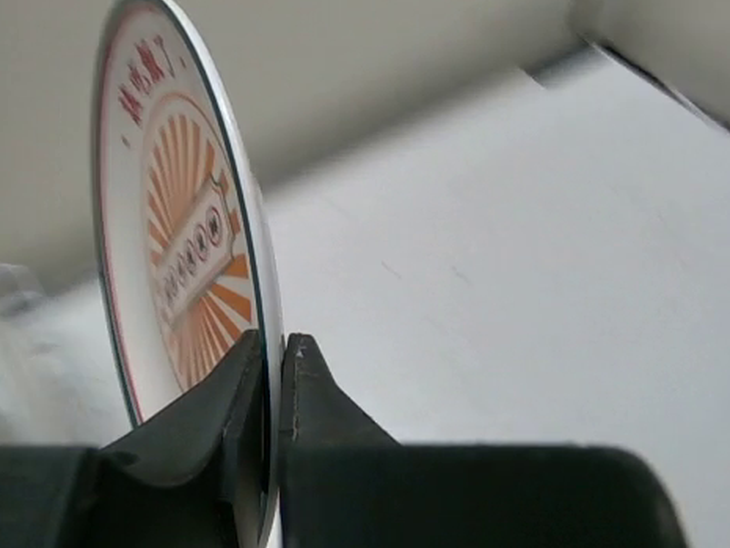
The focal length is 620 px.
What distance separates pixel (368, 346) from pixel (614, 46)? (in centimeters) Answer in a sentence.
Measured point to point, pixel (368, 346) and pixel (614, 46) are 60 cm apart.
Estimate the distance from the camera to pixel (704, 434). (in centimeters) Answer in a sentence.
The distance from the camera to pixel (704, 434) comes out to 57 cm.
Which one's further back, pixel (148, 264) or pixel (578, 409)? Answer in a sentence.
Comparing how far pixel (148, 264) and pixel (578, 409) are from the camera, the farther is pixel (578, 409).
what's the gap in depth from pixel (327, 201) to pixel (614, 46)
(in centimeters) Answer in a sentence.
The additional distance from the camera to pixel (614, 46), beyond pixel (327, 201), is 18 cm.
camera to pixel (368, 346) distance pls
(in centimeters) Tell me briefly.
Judging by eye, pixel (368, 346) is 62 cm from the camera.
I'm checking: pixel (363, 457) further than 5 cm from the camera?
no
Please give distance of pixel (327, 201) from pixel (578, 409). (in centimeters) Tell me briefly.
The straight-line distance between pixel (327, 201) and pixel (578, 409) is 35 cm.
